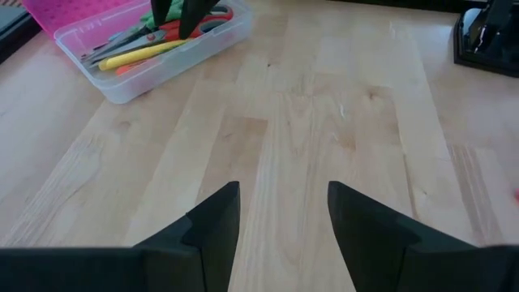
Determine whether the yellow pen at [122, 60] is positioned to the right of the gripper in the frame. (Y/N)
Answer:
N.
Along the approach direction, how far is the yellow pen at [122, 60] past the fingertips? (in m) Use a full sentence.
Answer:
In the pointing direction, the distance still to close between the jaws and the yellow pen at [122, 60] is 0.240 m.
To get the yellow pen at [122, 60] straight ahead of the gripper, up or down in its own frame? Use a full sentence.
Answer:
In the end effector's frame, the vertical direction toward the yellow pen at [122, 60] is up.
